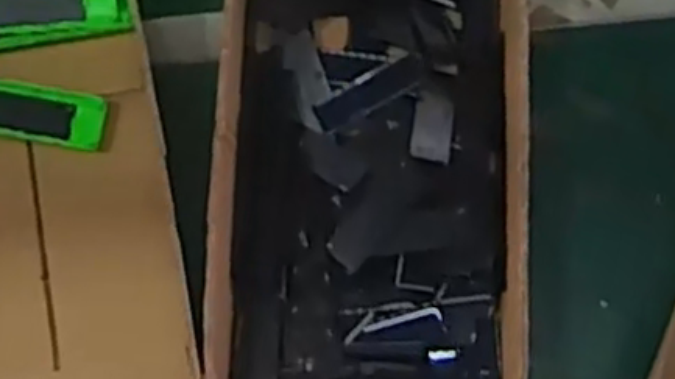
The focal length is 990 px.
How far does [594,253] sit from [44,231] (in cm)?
43.3

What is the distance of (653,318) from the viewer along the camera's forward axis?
74.3 cm

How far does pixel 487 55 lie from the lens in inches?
31.31

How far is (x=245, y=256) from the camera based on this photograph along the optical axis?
747mm

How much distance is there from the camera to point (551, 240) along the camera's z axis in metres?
0.794

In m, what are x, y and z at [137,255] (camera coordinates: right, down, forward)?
(-0.155, 0.051, 0.781)

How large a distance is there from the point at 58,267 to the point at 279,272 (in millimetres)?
180

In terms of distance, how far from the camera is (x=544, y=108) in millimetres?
813

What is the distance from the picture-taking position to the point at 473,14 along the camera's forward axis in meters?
0.802

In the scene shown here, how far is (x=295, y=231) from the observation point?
2.444 ft

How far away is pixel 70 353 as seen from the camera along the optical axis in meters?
0.766

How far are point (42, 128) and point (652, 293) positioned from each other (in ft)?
1.624

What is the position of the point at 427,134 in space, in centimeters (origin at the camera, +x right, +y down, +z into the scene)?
(7.0, -4.2, 76.4)

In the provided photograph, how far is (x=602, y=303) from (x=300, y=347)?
9.28 inches

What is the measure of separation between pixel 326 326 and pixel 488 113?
211 millimetres

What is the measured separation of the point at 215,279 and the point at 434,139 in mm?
197

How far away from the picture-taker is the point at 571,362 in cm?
75.5

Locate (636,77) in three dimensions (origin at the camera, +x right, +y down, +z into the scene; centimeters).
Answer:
(24.1, -9.0, 78.9)
